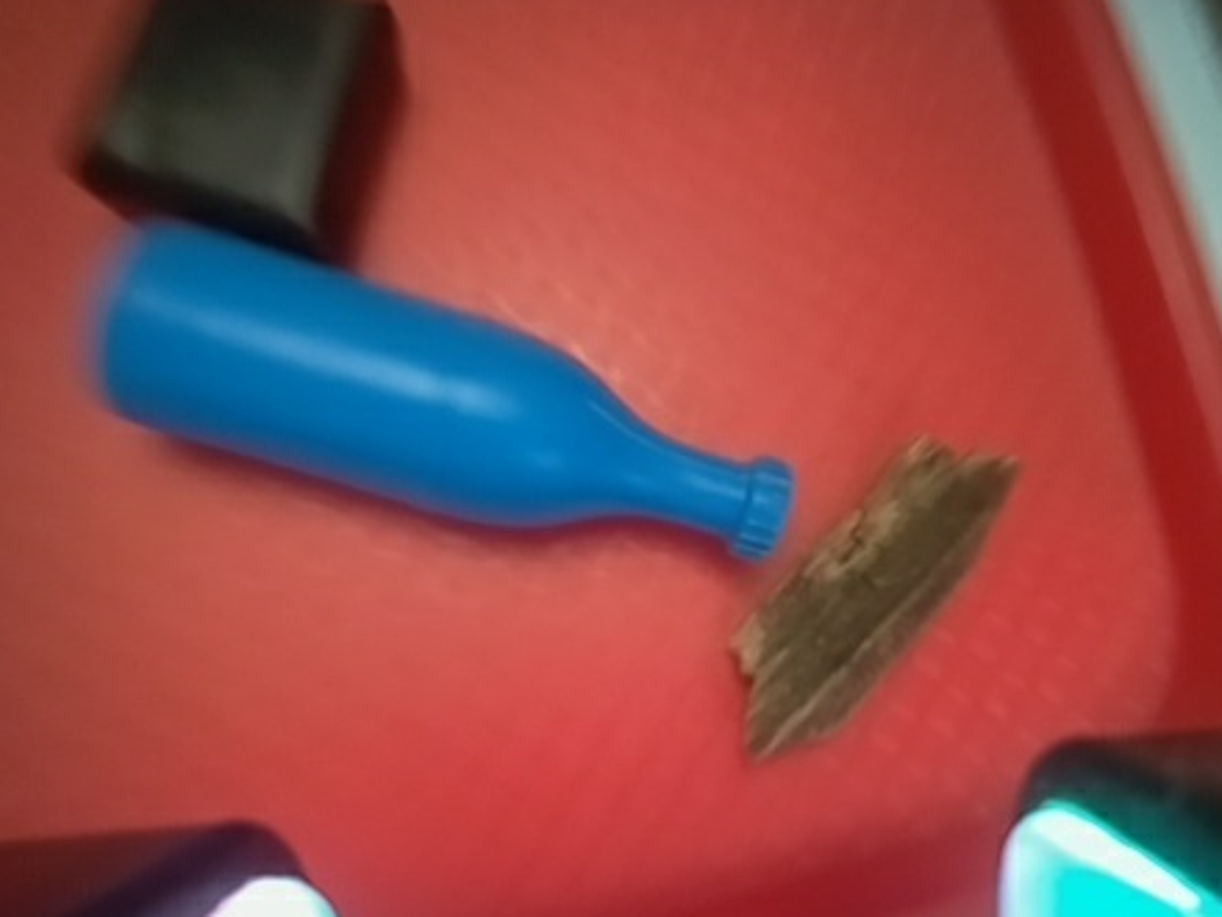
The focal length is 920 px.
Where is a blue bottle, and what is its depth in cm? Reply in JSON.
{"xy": [240, 348], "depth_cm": 16.1}
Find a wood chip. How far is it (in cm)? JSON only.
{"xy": [851, 612], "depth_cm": 19.8}
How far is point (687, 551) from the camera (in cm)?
20.0
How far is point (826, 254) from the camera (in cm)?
21.2
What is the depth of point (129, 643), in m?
0.18
